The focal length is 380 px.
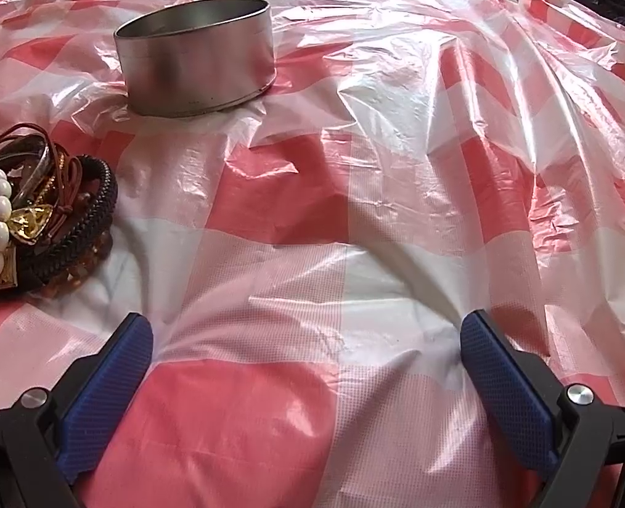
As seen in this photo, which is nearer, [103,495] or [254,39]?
[103,495]

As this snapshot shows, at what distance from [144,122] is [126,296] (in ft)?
0.367

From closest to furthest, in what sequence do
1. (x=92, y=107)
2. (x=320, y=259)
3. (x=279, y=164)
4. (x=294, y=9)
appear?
1. (x=320, y=259)
2. (x=279, y=164)
3. (x=92, y=107)
4. (x=294, y=9)

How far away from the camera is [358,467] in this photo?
0.082 m

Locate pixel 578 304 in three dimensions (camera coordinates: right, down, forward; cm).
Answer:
(9.1, 2.0, 10.7)

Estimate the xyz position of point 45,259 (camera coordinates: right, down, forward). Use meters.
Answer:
(-0.093, 0.005, 0.109)

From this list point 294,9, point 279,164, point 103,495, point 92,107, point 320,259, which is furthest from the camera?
point 294,9

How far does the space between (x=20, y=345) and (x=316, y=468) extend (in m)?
0.096

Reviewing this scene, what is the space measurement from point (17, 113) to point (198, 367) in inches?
7.25

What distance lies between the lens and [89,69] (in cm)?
21.1

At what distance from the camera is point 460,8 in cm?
33.3

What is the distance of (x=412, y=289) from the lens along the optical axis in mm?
122

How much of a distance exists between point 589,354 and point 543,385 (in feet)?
0.142

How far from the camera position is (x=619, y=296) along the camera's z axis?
10.0 cm

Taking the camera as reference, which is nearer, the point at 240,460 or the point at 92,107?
the point at 240,460

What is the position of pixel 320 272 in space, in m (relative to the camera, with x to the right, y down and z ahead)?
(0.003, 0.006, 0.126)

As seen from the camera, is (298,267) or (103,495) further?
(298,267)

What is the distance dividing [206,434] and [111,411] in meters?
0.024

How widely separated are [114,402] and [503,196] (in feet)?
0.474

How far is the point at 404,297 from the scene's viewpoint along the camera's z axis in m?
0.120

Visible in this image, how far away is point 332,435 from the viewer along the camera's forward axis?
87mm

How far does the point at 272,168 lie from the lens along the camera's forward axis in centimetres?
16.1

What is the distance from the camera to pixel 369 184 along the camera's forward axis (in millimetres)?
152
